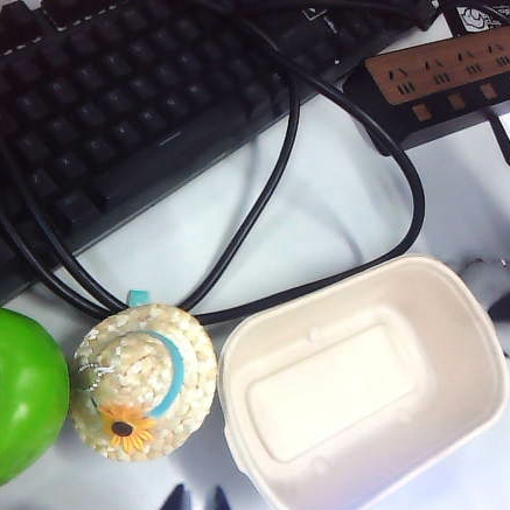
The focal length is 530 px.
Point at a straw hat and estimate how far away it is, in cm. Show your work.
Position in the image: (144, 379)
Endpoints: (144, 302), (144, 460)
Apparent size = 460 - 302 = 158 px
Real size: about 7.5 cm
Depth = focal length * real size / apparent size = 530 * 7.5 / 158 = 25.2 cm
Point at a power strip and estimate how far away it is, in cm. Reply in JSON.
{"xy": [452, 69], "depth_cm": 44.3}
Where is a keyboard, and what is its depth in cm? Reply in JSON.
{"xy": [99, 105], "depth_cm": 30.3}
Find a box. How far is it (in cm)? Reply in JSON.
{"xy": [334, 391], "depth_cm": 33.6}
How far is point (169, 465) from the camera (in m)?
0.288
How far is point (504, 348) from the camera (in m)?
0.374
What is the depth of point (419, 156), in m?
0.440
